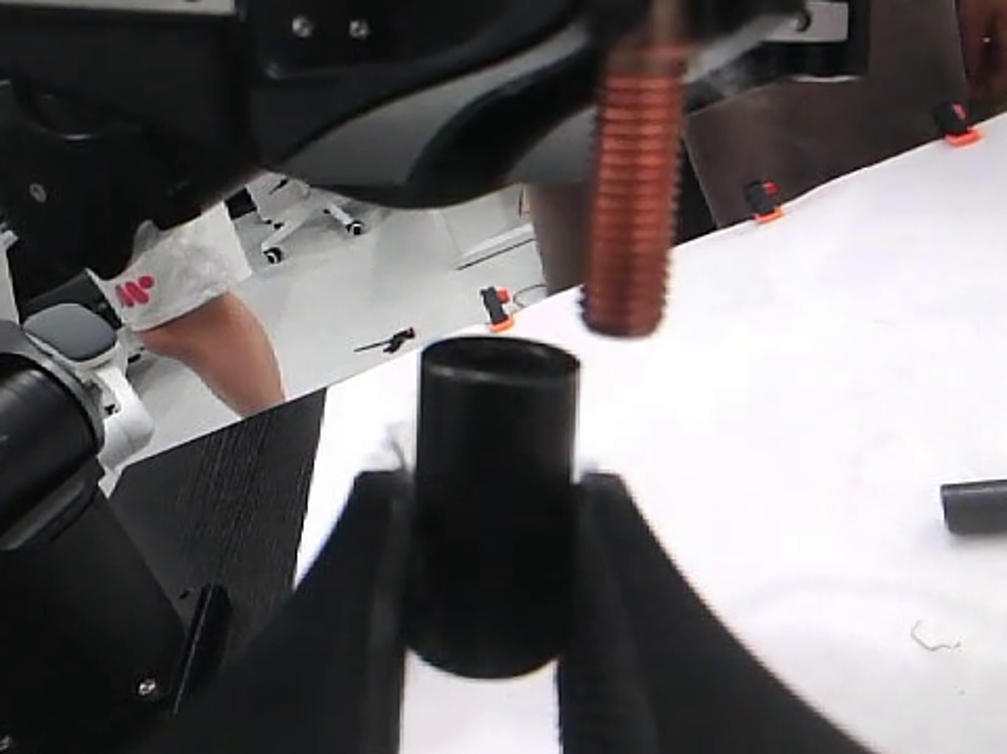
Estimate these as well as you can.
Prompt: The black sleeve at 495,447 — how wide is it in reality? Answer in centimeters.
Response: 1.7

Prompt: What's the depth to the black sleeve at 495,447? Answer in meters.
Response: 0.101

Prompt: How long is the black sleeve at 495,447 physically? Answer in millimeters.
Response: 35

